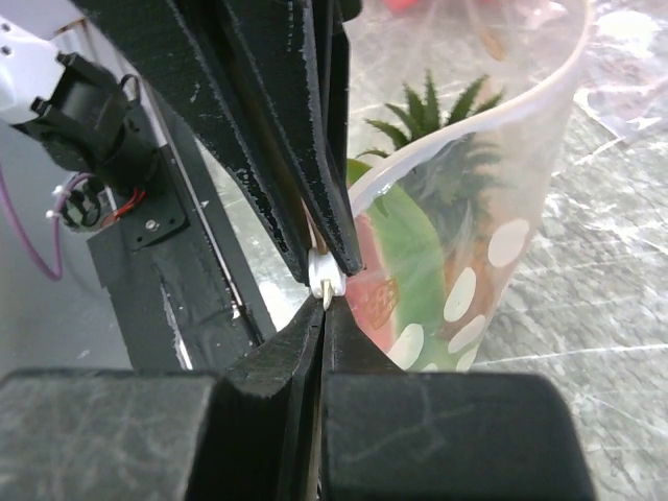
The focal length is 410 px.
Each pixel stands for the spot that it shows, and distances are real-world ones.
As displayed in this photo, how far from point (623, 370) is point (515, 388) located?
38.2 centimetres

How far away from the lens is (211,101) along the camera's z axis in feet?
0.286

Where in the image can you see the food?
(418,240)

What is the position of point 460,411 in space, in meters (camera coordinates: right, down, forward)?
(0.009, 0.013, 0.032)

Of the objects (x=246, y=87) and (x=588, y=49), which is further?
(x=588, y=49)

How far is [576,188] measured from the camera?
0.390m

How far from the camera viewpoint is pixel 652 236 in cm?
36.4

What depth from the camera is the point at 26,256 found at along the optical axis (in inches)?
18.49

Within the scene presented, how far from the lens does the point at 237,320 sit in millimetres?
403

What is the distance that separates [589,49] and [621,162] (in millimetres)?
139

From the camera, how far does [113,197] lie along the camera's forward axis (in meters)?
0.471

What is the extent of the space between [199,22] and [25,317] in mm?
497

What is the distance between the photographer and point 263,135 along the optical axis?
0.320 ft

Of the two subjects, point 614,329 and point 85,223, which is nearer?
point 614,329

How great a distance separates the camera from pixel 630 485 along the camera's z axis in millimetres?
308

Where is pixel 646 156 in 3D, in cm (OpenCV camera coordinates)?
(29.2, -8.8, 38.9)

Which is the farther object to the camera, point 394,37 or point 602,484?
point 394,37

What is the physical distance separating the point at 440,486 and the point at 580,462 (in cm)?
1.1
